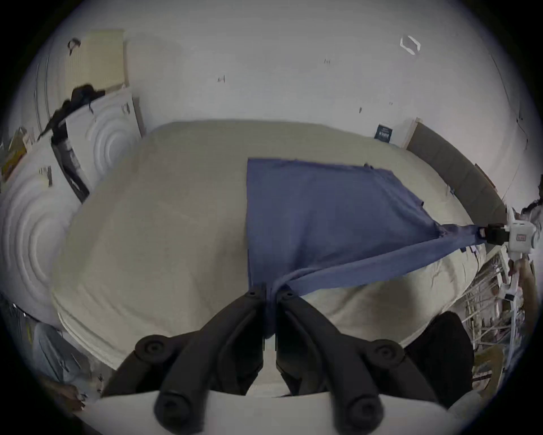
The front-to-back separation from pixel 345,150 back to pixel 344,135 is 22.1 cm.
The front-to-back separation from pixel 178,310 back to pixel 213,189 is 18.4 cm.
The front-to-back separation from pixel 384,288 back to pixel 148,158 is 21.9 cm.
